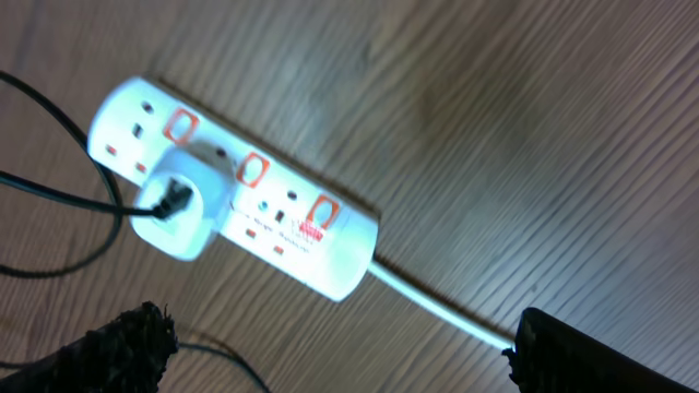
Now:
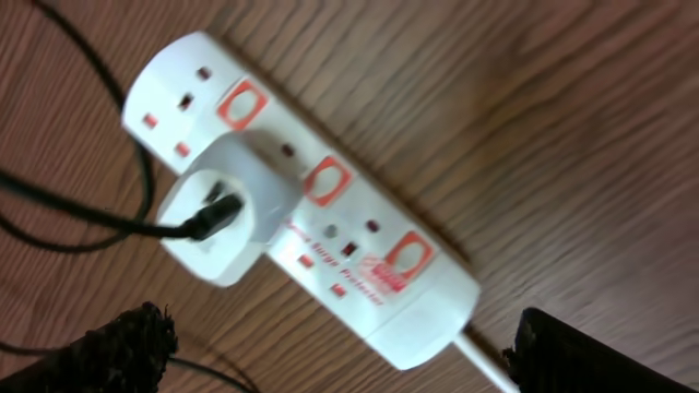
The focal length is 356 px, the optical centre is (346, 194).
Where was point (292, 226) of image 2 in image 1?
[234, 208]
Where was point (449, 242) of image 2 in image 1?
[354, 199]
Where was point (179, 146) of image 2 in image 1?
[137, 165]
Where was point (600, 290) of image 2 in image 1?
[463, 212]
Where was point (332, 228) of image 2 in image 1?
[263, 203]
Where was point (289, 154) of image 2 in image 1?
[222, 155]
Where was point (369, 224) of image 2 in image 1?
[289, 194]
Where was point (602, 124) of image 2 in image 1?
[433, 97]
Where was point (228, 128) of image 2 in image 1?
[173, 144]
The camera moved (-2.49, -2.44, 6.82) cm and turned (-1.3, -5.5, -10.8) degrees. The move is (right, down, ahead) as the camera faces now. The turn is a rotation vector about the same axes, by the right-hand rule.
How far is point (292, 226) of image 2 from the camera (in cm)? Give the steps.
In image 1: (234, 208)
Lens distortion: small
Corrected for the turn = (234, 208) rotated by (1.3, 5.5, 10.8) degrees = (271, 182)
Disparity in y = 182 - 226 = -44 px
Pixels from centre = 182 - 194 = -12 px
Depth = (focal length * move down - pixels from centre * move ahead) / disparity = (356 * (-2.44) - (-12) * 6.82) / (-44) = (-868.64 - (-81.84)) / (-44) = -786.8 / (-44) = 17.9 cm
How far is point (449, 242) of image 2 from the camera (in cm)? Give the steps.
In image 1: (354, 199)
Lens distortion: small
Corrected for the turn = (354, 199) rotated by (1.3, 5.5, 10.8) degrees = (388, 196)
Disparity in x = 388 - 449 = -61 px
Pixels from centre = 388 - 346 = 42 px
Depth = (focal length * move right - pixels from centre * move ahead) / disparity = (356 * (-2.49) - 42 * 6.82) / (-61) = (-886.44 - 286.44) / (-61) = -1172.88 / (-61) = 19.2 cm
